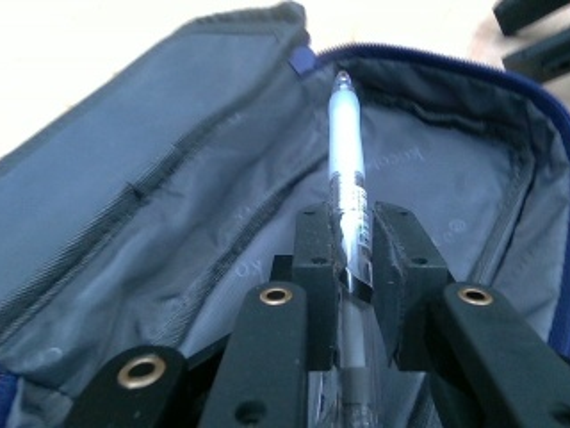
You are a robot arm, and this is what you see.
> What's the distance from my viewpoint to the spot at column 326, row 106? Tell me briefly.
The z-distance from the camera to the spot at column 326, row 106 is 7.6 in.
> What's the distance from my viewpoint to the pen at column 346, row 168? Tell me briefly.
The z-distance from the camera to the pen at column 346, row 168 is 4.6 in.
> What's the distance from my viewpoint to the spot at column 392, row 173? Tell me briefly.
The z-distance from the camera to the spot at column 392, row 173 is 6.9 in.
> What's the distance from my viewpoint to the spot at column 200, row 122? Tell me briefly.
The z-distance from the camera to the spot at column 200, row 122 is 6.1 in.
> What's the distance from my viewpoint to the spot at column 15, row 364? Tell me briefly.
The z-distance from the camera to the spot at column 15, row 364 is 4.6 in.
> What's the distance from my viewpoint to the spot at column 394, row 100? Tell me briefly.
The z-distance from the camera to the spot at column 394, row 100 is 7.7 in.
